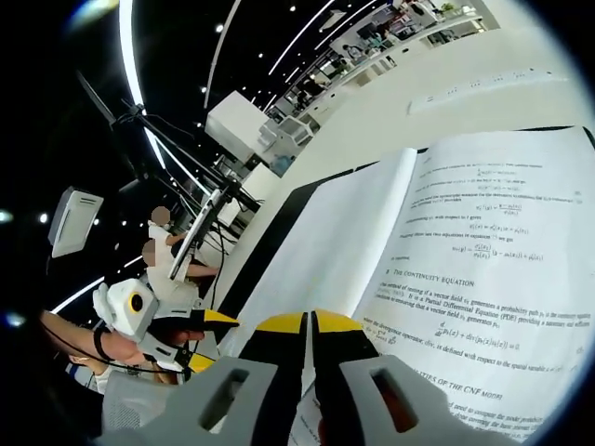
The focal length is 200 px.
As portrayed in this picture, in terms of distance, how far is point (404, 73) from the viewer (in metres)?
0.395

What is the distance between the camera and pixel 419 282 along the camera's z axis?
3.49 inches

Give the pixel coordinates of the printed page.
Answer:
(483, 233)

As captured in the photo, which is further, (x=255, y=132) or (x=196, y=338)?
(x=255, y=132)

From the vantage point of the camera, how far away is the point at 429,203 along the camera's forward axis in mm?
111

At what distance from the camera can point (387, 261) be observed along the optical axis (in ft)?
0.381

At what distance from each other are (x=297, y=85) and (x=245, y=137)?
6.885 ft

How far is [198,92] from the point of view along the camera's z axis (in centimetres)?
285.0

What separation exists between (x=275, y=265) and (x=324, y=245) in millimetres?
93

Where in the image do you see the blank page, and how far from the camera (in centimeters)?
(317,241), 21.1 centimeters

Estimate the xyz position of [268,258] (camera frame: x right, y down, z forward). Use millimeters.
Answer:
(-57, 49, 295)

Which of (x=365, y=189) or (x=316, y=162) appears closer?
(x=365, y=189)

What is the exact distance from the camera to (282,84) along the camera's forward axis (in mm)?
4386

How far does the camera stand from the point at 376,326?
9.3 cm

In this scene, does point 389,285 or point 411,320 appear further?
point 389,285

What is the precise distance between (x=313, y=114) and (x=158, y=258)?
2652mm

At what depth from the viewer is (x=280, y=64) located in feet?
13.214

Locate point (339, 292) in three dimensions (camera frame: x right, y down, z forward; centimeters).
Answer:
(2.5, 4.7, 13.3)

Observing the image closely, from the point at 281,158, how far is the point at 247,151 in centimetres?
87.2
